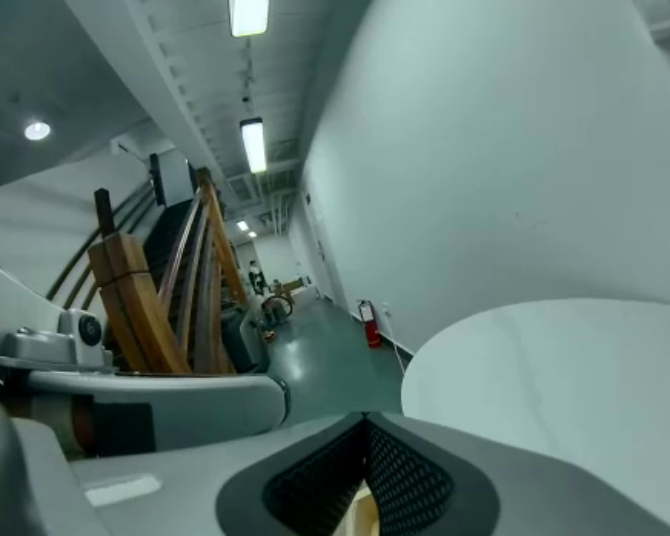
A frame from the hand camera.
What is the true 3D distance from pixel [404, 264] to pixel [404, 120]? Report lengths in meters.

Around 0.741 m.

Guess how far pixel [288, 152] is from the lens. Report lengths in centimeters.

About 317.3 cm.

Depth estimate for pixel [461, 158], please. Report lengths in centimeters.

It's 70.2 cm away.

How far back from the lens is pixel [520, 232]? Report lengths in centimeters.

56.0 cm.

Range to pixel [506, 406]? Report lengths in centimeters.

It's 21.5 cm away.

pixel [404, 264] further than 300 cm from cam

no

